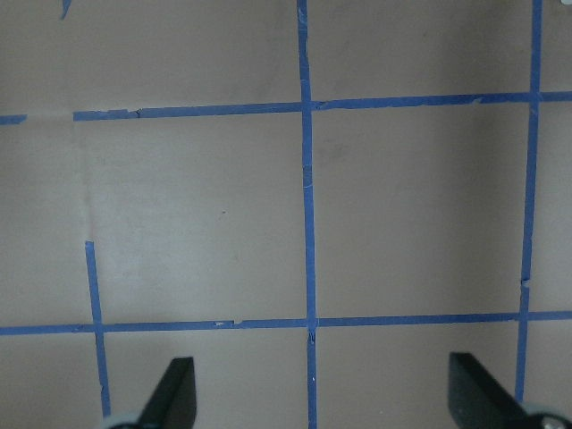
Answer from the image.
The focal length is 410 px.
Q1. depth of the spot at pixel (x=502, y=341)
A: 690 millimetres B: 467 millimetres C: 316 millimetres
A1. B: 467 millimetres

Q2. Give me the direct distance from the spot at pixel (x=384, y=322) to the spot at pixel (x=20, y=110).
A: 461 millimetres B: 985 millimetres
A2. A: 461 millimetres

Q3. Does the spot at pixel (x=527, y=25) appear closer to the camera than the spot at pixel (x=136, y=395) in this picture?
A: No B: Yes
A3. B: Yes

Q4. Estimate how far from the lens the spot at pixel (x=104, y=132) is.
A: 1572 millimetres B: 834 millimetres C: 443 millimetres
A4. C: 443 millimetres

Q5. Are the camera and the spot at pixel (x=20, y=110) separated by more than 200 millimetres?
A: Yes B: No
A5. A: Yes

Q6. Checking: how far is the spot at pixel (x=384, y=322) from my camera right now?
A: 467 millimetres B: 228 millimetres
A6. A: 467 millimetres

